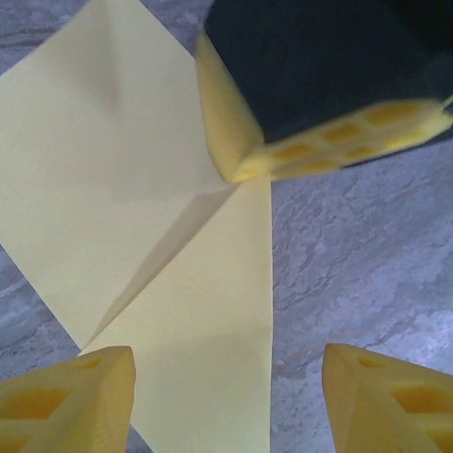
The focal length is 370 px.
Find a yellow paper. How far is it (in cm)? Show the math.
Location: (196, 329)
Endpoints: (119, 316), (271, 316)
Size in the image = 271 - 119 = 152 px
True size: about 6.1 cm
Distance = focal length * true size / size in the image = 370 * 6.1 / 152 = 14.8 cm
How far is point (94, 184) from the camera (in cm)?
16.1
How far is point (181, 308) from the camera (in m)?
0.15
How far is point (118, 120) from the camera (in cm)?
16.1
